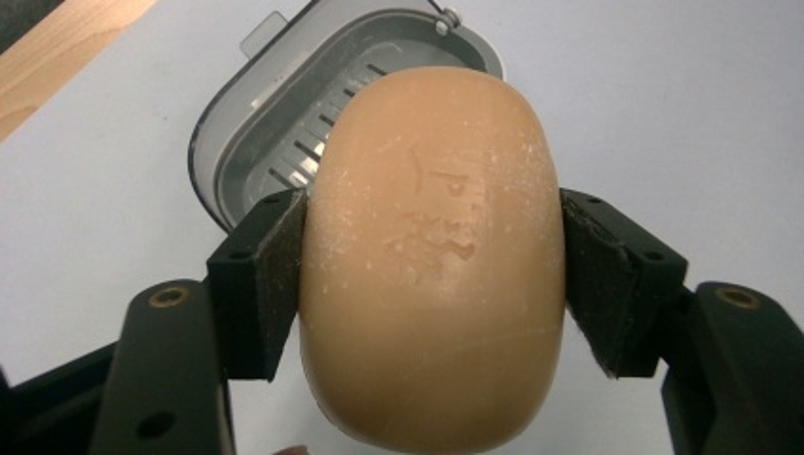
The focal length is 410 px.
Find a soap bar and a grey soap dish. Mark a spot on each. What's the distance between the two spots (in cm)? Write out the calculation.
Soap bar: at (431, 300), depth ≈ 7.3 cm
Grey soap dish: at (353, 40), depth ≈ 17.9 cm
Gap across the image ≈ 9.8 cm
Depth gap = 17.9 − 7.3 = 10.6 cm
Straight-line distance = √(gap across the image² + depth gap²) = √(9.8² + 10.6²) = 14.4 cm
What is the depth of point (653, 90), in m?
0.22
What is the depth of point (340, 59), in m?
0.18
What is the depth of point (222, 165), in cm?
16.7
